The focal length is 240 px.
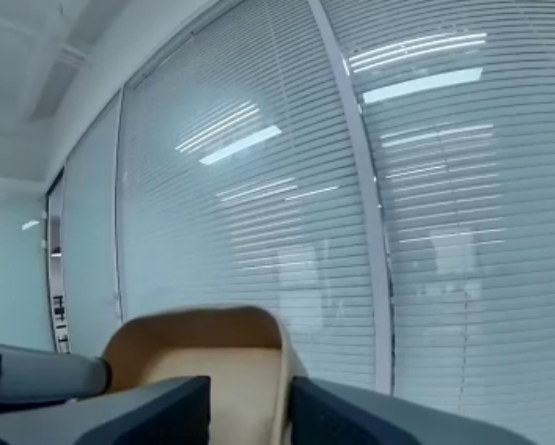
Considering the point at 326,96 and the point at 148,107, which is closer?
the point at 326,96

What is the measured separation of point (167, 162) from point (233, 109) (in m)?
0.334

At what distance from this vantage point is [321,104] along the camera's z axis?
23.31 inches

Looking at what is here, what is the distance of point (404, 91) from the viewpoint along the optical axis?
0.496 m

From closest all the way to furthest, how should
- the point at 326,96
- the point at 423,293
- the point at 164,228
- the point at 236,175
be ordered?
the point at 423,293 < the point at 326,96 < the point at 236,175 < the point at 164,228

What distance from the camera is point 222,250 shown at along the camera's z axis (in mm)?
679

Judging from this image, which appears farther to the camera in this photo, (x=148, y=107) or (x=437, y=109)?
(x=148, y=107)

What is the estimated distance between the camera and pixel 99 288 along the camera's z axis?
1.053m

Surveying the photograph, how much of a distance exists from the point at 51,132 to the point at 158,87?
2759 mm

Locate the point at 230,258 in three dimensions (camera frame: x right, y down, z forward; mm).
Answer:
(-134, 101, 661)

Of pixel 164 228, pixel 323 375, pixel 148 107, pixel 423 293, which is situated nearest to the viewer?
pixel 423 293

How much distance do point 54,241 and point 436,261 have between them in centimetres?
333.0

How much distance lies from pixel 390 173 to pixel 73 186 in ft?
6.786

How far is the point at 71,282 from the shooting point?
4.417 ft

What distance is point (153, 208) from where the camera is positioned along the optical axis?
0.875 metres

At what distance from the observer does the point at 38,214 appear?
2.073 m

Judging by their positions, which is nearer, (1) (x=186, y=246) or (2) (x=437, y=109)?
(2) (x=437, y=109)

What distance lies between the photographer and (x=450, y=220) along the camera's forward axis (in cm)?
41.8

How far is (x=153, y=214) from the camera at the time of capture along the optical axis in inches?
34.31

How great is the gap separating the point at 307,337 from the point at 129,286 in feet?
2.732

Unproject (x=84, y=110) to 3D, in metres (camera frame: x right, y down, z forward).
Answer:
(-1.528, -0.984, 1.549)

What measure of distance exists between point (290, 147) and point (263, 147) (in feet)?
0.271

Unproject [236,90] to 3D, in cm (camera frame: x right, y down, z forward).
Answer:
(-12.5, -43.4, 74.2)
